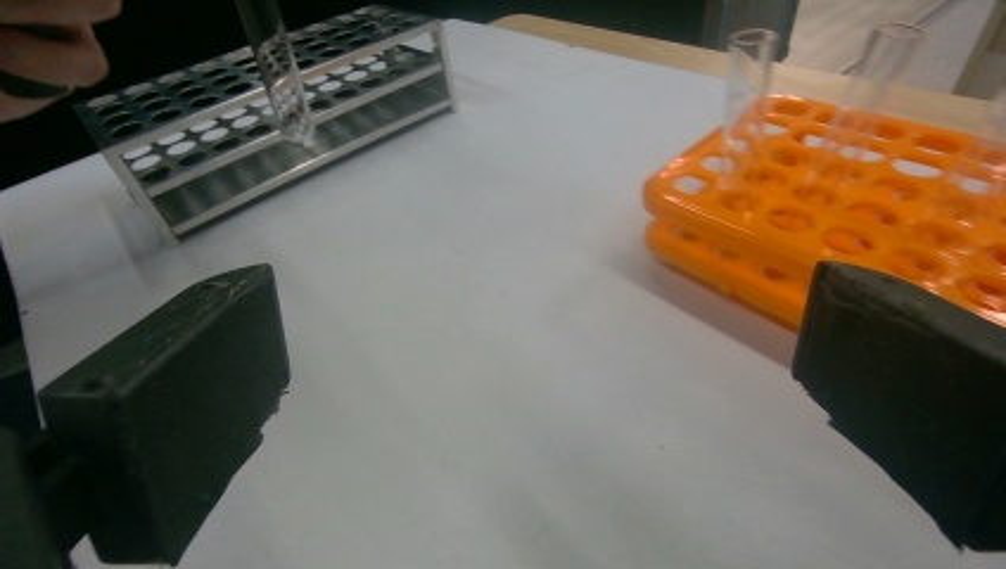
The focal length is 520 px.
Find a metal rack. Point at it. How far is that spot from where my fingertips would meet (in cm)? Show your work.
Where the fingertips would meet: pixel (543, 314), depth ≈ 11.2 cm
Metal rack: pixel (198, 150), depth ≈ 34.3 cm
Ahead = object depth - fingertip depth = 34.3 - 11.2 = 23.1 cm
Right of the fingertips ≈ -21.3 cm
Down from the fingertips ≈ -9.6 cm
Distance = sqrt(ahead^2 + right^2 + down^2) = sqrt(23.1^2 + (-21.3)^2 + (-9.6)^2) = 32.9 cm
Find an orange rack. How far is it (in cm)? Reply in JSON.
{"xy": [893, 219], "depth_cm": 20.5}
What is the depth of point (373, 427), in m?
0.220
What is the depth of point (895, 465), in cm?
7.1
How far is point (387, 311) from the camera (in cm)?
27.1
